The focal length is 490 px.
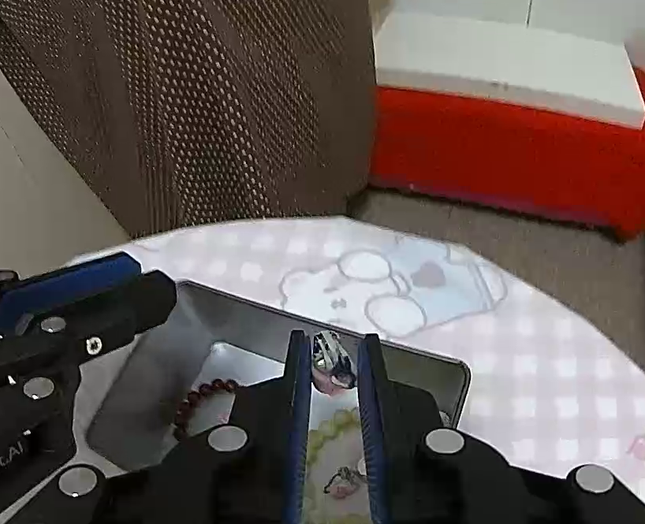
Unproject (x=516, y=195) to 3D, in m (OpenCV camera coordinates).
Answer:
(0.456, -0.153, 1.074)

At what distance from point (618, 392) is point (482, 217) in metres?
1.004

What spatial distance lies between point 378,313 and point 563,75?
0.902m

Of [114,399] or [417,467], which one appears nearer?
[417,467]

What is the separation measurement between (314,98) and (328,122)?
75 millimetres

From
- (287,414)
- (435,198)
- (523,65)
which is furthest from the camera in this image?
(435,198)

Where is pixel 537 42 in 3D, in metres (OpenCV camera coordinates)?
(0.512, -0.514, 0.993)

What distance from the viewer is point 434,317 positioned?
0.275 m

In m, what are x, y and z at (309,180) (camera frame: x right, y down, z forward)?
(-0.023, -0.140, 0.833)

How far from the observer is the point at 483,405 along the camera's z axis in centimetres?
24.1

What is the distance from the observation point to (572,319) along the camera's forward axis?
261 mm

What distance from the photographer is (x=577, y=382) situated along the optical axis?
23.8 cm

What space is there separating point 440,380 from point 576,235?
110.5 centimetres

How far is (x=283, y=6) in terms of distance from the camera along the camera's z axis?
2.047 feet

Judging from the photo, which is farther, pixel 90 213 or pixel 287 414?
pixel 90 213

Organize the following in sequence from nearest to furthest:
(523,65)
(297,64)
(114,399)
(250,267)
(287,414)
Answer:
(287,414) → (114,399) → (250,267) → (297,64) → (523,65)

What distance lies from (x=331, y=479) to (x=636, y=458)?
0.163 meters

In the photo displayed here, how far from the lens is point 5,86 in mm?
696

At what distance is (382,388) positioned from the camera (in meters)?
0.093

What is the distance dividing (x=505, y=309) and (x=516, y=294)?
0.043 feet

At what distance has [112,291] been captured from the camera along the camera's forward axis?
0.437 ft

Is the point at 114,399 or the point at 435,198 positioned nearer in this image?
the point at 114,399

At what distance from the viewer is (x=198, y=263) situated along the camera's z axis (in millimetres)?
321
